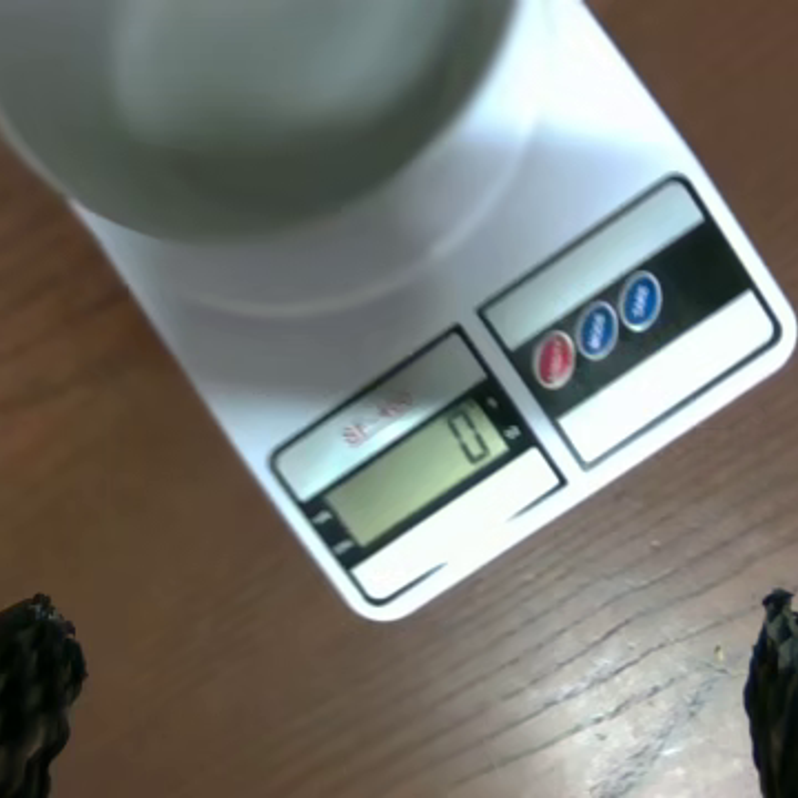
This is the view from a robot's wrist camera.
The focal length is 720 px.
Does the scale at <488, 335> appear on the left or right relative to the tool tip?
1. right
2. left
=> 1
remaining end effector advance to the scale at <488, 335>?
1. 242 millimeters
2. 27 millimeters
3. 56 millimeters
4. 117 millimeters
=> 4
